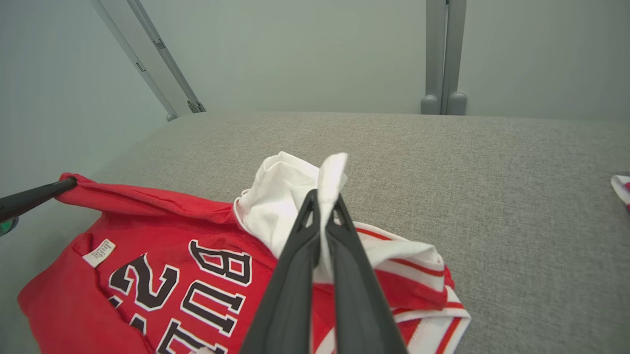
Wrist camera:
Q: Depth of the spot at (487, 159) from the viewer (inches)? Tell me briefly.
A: Measured from the camera, the spot at (487, 159) is 8.7 in away.
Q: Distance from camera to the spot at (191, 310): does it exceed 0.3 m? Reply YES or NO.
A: NO
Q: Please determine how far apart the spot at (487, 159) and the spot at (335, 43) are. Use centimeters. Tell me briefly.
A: Measured point to point, the spot at (487, 159) and the spot at (335, 43) are 49.7 cm apart.
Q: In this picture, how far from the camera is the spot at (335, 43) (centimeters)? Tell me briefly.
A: The distance between the lens and the spot at (335, 43) is 59.4 cm.
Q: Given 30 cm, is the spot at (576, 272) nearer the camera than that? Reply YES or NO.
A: YES
